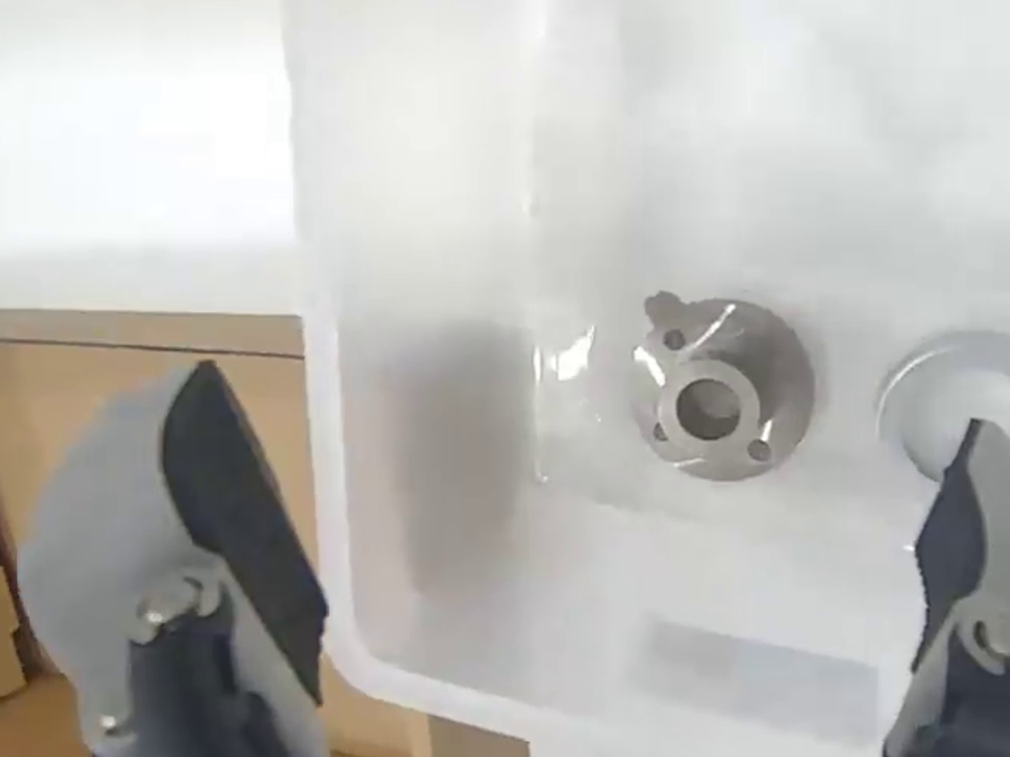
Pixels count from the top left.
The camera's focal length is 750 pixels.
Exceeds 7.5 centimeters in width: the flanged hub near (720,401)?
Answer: no
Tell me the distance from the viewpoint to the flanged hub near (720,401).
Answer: approx. 0.215 meters
